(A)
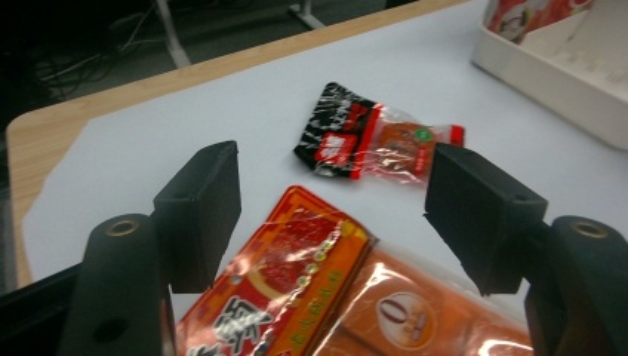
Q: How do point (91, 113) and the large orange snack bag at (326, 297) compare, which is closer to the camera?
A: the large orange snack bag at (326, 297)
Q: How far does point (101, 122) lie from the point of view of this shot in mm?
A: ~341 mm
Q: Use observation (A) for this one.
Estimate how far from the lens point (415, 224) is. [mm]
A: ~272 mm
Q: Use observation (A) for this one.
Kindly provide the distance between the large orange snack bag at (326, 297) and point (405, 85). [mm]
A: ~286 mm
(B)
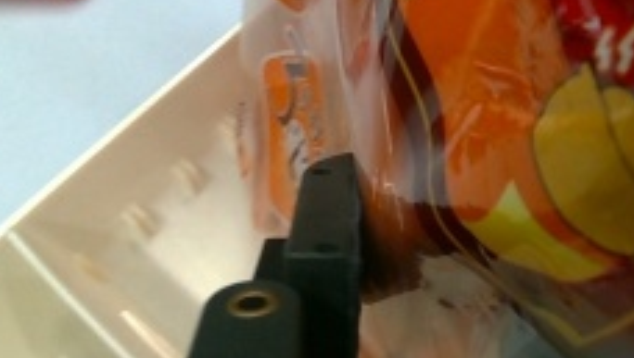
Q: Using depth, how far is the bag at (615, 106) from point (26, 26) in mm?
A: ~309 mm
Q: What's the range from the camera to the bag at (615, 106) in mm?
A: ~43 mm
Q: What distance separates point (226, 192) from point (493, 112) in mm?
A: ~200 mm
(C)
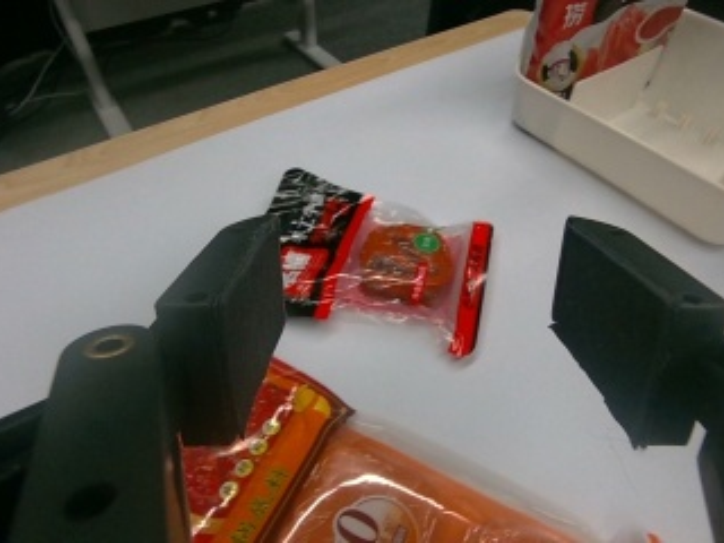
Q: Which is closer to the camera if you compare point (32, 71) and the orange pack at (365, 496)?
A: the orange pack at (365, 496)
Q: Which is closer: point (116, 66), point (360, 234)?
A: point (360, 234)
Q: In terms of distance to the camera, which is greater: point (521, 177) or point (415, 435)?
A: point (521, 177)
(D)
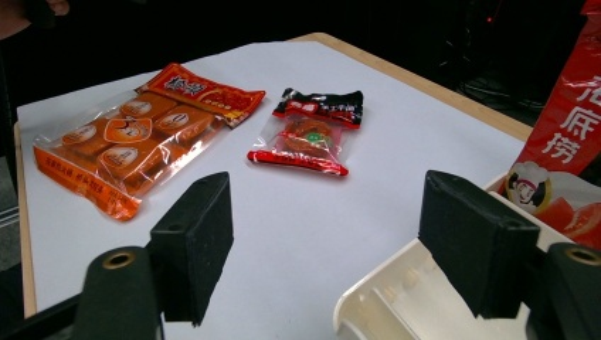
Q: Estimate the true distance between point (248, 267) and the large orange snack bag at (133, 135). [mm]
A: ~221 mm
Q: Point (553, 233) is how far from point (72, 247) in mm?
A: ~390 mm
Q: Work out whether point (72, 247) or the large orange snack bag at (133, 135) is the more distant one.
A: the large orange snack bag at (133, 135)
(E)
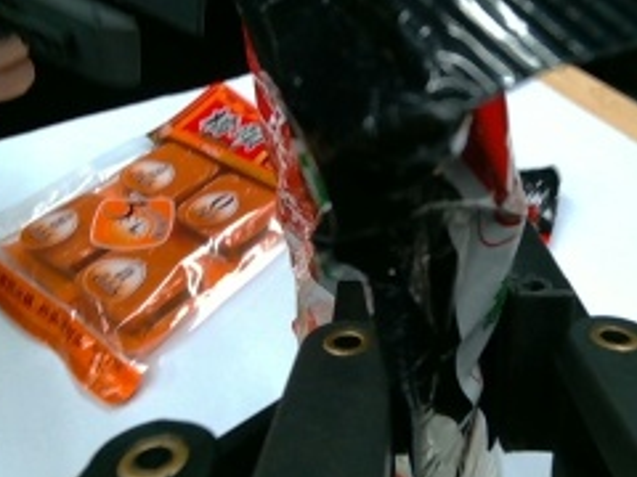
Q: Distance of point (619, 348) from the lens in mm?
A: ~67 mm
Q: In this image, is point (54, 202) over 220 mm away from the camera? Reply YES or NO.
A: YES
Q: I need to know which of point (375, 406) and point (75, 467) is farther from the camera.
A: point (75, 467)
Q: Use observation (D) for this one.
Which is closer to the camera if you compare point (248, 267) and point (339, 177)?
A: point (248, 267)
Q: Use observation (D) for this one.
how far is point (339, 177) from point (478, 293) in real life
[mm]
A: ~264 mm
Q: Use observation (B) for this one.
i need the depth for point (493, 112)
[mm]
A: ~57 mm
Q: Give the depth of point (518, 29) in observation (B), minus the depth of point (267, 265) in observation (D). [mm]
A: -208 mm
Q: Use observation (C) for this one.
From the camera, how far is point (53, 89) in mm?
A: ~1704 mm
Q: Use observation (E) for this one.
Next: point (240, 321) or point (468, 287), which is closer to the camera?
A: point (468, 287)
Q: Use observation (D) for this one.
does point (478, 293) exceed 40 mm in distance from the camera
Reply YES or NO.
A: YES
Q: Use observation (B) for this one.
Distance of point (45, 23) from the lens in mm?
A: ~298 mm
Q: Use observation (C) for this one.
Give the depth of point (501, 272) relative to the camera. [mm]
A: ~329 mm
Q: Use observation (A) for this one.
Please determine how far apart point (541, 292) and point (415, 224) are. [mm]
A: ~209 mm
